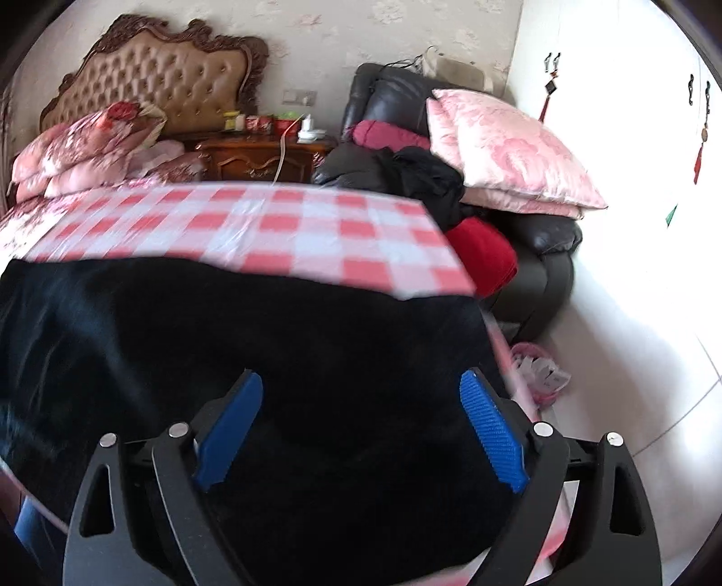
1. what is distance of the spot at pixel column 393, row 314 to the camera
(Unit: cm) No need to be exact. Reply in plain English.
The spot at pixel column 393, row 314 sits 23 centimeters from the camera.
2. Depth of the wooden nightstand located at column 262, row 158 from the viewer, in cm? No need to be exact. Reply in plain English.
In camera coordinates, the wooden nightstand located at column 262, row 158 has a depth of 97 centimeters.
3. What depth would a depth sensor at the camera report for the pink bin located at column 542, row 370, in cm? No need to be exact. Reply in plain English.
The pink bin located at column 542, row 370 is at a depth of 74 centimeters.
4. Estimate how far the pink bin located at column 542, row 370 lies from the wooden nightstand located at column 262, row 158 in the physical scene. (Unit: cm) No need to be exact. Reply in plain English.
Taking depth into account, the wooden nightstand located at column 262, row 158 and the pink bin located at column 542, row 370 are 128 centimeters apart.
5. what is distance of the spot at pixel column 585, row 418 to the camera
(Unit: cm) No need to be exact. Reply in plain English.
The spot at pixel column 585, row 418 lies at roughly 65 centimeters from the camera.
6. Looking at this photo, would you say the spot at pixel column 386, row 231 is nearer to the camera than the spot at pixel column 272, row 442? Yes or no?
No
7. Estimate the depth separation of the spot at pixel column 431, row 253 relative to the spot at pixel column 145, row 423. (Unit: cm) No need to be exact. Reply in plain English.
With the spot at pixel column 145, row 423 set to zero depth, the spot at pixel column 431, row 253 sits at 26 centimeters.
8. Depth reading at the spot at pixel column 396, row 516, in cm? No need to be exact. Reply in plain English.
The spot at pixel column 396, row 516 lies at roughly 12 centimeters from the camera.
